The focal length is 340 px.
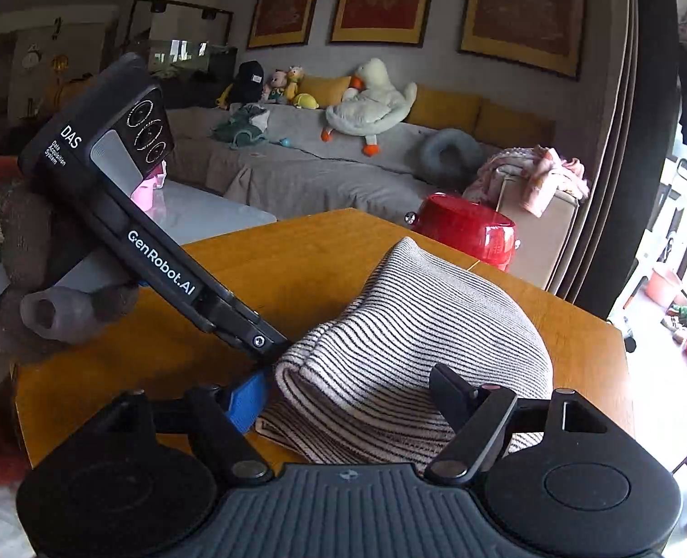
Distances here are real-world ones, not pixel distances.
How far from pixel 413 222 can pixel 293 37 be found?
2238mm

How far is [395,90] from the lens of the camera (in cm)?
174.9

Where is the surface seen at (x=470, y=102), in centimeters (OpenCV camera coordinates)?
(67.4, -95.3, 155.0)

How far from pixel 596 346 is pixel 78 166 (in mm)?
520

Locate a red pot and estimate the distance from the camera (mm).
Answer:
(467, 236), 697 mm

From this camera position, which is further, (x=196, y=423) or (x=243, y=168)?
(x=243, y=168)

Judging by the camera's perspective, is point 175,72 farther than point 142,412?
Yes

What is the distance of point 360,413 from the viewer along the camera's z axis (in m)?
0.143

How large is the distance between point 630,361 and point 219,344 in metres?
1.962

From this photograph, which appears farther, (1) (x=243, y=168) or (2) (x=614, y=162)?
(1) (x=243, y=168)

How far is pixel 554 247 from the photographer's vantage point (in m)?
0.855

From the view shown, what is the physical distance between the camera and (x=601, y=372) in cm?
29.4

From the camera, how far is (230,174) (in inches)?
61.73

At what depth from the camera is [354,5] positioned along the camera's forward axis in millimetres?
1757

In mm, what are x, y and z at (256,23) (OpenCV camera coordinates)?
(-756, -2203, 2239)

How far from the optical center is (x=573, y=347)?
33.3 cm

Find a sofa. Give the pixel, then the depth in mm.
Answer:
(322,173), 1368 mm

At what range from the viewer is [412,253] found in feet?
0.791

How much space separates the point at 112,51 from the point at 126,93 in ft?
12.046
